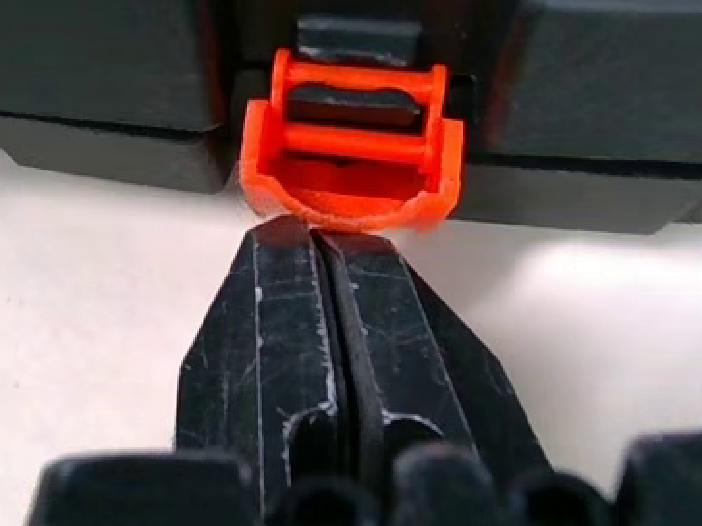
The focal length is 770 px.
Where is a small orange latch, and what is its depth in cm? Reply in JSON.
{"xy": [346, 143], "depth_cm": 10.3}
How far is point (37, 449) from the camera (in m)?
0.117
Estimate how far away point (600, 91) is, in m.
0.087
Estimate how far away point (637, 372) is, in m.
0.118
